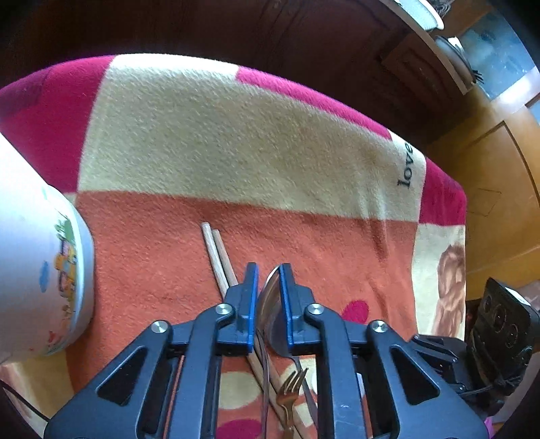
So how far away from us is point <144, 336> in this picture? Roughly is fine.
58 mm

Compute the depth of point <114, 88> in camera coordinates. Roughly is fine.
87 mm

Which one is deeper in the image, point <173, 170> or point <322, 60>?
point <322, 60>

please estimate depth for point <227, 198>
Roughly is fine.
134 mm

